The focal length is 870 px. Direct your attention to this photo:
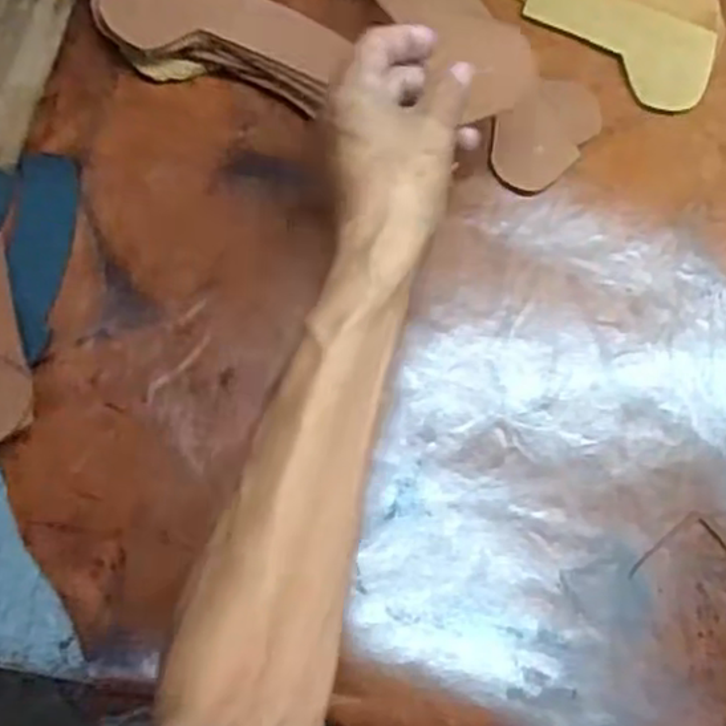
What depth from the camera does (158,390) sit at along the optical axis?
0.525m

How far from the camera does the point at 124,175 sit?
55.1cm

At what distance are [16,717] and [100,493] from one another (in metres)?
1.047

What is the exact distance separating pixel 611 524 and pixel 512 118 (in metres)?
0.259

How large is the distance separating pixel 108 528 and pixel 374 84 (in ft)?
0.918

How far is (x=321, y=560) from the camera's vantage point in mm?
385

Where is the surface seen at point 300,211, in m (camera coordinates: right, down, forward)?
(-0.034, -0.090, 0.545)

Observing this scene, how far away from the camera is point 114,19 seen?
0.540m

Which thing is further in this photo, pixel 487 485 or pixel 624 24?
pixel 624 24

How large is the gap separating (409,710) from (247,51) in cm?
39.3

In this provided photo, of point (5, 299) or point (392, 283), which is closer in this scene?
point (392, 283)

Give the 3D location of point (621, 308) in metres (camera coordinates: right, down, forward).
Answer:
(0.164, -0.033, 0.531)

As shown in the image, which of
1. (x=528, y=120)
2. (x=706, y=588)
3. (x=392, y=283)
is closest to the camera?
(x=392, y=283)

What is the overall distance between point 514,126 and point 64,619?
39.4 centimetres

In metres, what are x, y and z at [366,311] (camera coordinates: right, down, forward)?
(0.004, -0.022, 0.400)

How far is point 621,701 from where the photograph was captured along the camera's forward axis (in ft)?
1.509

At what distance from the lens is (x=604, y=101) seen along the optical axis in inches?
21.99

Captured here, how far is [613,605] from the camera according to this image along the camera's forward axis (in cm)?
48.5

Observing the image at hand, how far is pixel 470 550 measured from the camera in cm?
49.7

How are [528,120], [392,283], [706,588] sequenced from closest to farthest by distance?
[392,283], [706,588], [528,120]

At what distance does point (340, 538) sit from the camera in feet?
1.301

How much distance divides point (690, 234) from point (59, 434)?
1.307ft

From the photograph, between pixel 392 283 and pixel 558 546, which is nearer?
pixel 392 283
